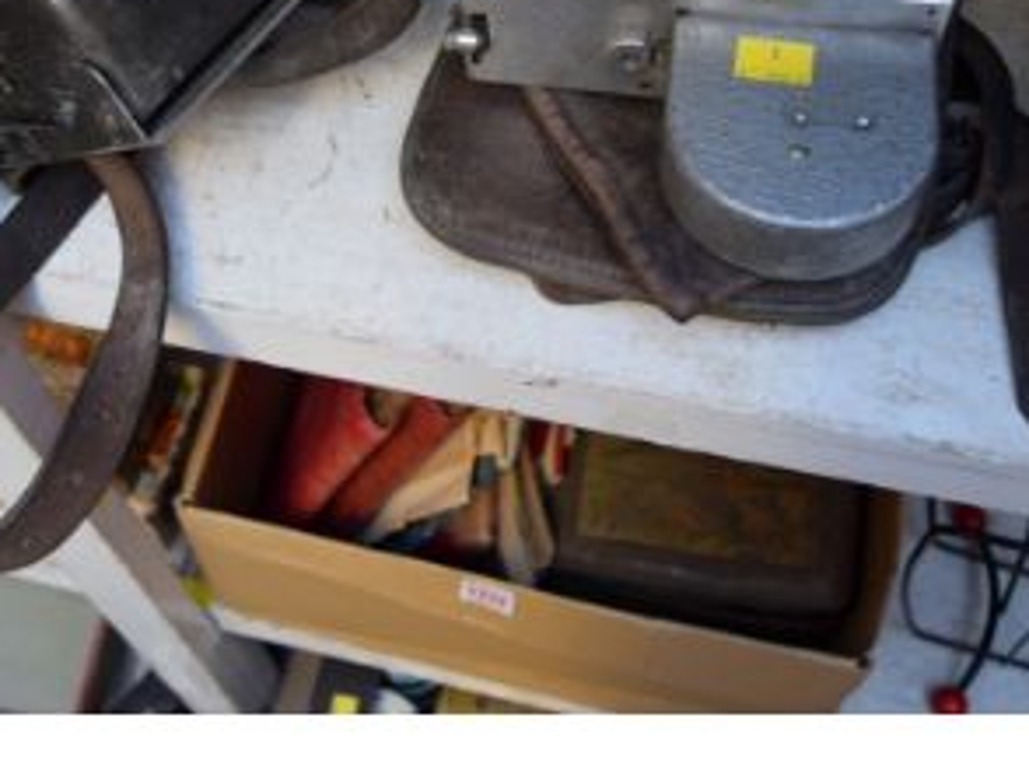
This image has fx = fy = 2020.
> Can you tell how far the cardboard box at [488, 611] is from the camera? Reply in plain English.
Looking through the camera, the cardboard box at [488, 611] is about 1.039 meters away.
